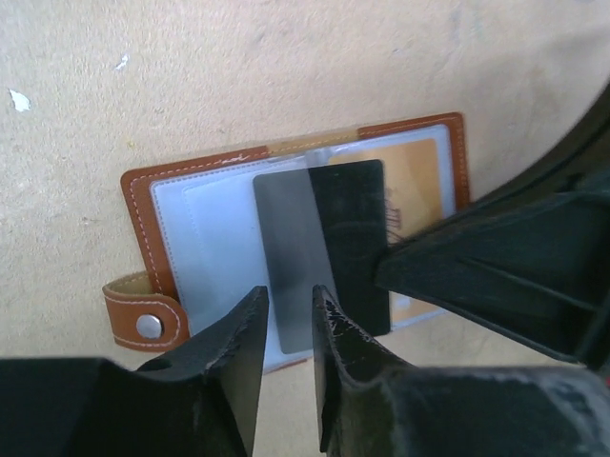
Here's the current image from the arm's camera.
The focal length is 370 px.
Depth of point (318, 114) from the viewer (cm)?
About 16.4 cm.
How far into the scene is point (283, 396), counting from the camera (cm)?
About 18.4 cm.
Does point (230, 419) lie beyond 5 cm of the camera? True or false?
True.
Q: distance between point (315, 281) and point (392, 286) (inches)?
About 1.4 in.
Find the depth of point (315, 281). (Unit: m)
About 0.172 m.
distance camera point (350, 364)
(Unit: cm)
About 7.3 cm.
